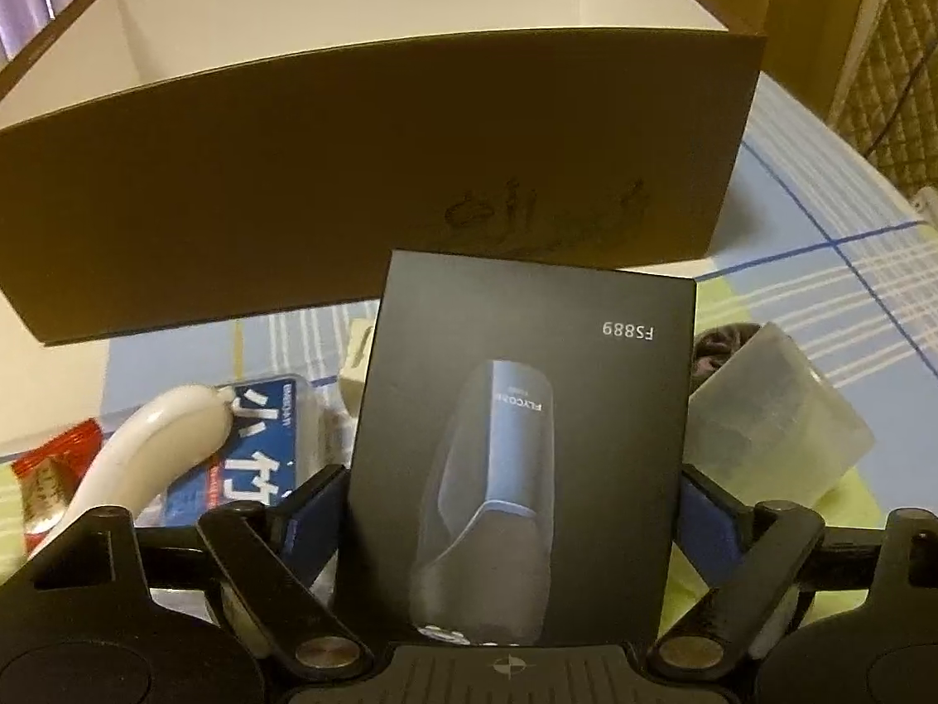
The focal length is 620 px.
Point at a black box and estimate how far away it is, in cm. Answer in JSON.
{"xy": [521, 423], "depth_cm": 12.8}
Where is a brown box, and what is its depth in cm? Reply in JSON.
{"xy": [254, 113], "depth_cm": 18.9}
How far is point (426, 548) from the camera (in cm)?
12.1
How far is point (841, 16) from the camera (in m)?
0.755
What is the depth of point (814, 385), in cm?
16.0
